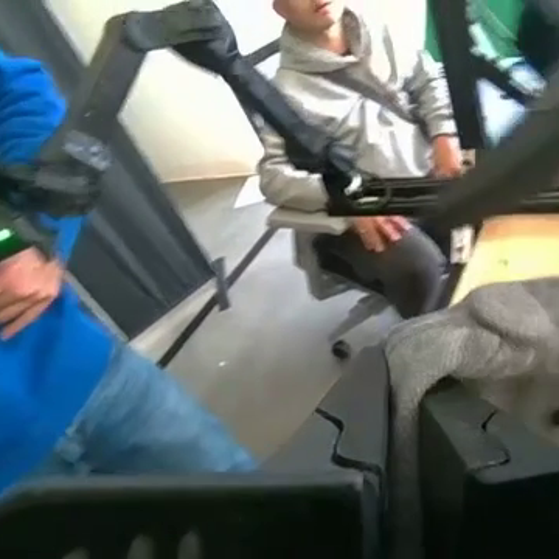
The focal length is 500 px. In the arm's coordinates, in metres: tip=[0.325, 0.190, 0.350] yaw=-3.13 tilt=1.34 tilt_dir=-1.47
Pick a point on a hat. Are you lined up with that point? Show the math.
Hat: pixel (465, 350)
Going straight down, the gripper lands: below the image
Gap right in the image ≈ 0.016 m
Gap up in the image ≈ -0.007 m (as if seen from straight overhead; perspective puts the point's pixel above the landing spot)
Image right, in the arm's axes = (cos(yaw), sin(yaw)) = (cos(-3.13), sin(-3.13)) = (-1.000, -0.012)
Image up, in the arm's axes = (-sin(yaw), cos(yaw)) = (0.012, -1.000)
Move = gap right * image right + gap up * image up = 0.016 * (-1.000, -0.012) + (-0.007) * (0.012, -1.000) = (-0.016, 0.007) m
Target = tip + move = (0.325, 0.190) + (-0.016, 0.007) = (0.309, 0.197) m
Length of the move = sqrt((-0.016)^2 + 0.007^2) = 0.017 m
Lined up (within 0.02 m)? 0.017 < 0.02, so yes
